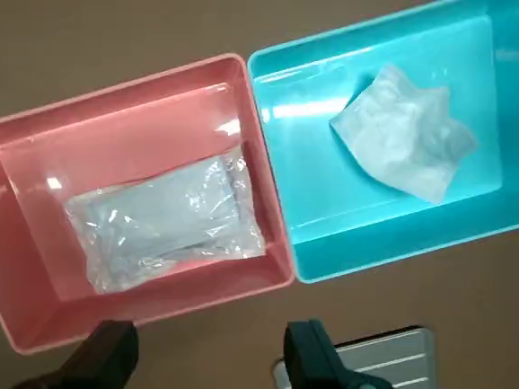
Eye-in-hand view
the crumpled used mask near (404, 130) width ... 16 centimeters
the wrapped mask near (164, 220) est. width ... 11 centimeters
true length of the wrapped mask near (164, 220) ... 23 centimeters
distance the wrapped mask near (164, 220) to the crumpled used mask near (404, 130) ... 31 centimeters
